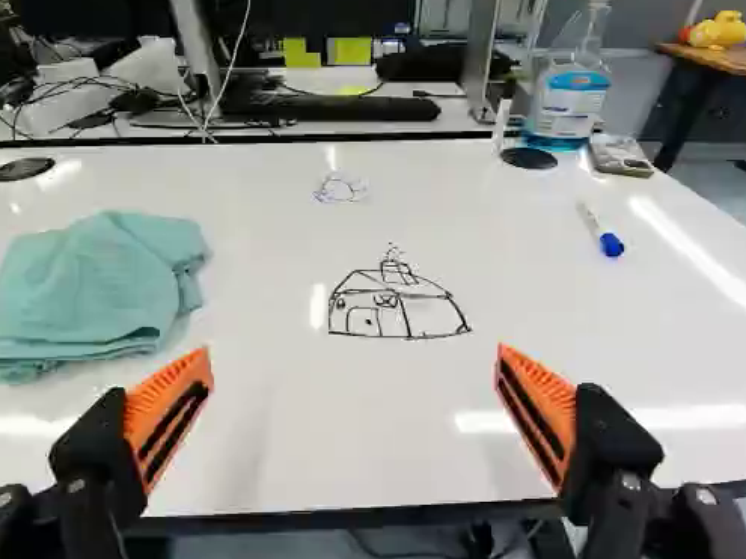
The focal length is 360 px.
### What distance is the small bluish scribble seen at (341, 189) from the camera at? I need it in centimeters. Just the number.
52.1

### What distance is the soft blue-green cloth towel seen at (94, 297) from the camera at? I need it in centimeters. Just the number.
29.0

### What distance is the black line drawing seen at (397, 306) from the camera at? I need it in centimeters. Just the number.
33.7

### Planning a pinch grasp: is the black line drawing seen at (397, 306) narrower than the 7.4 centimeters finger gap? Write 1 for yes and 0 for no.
0

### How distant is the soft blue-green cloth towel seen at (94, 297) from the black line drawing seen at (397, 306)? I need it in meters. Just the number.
0.256

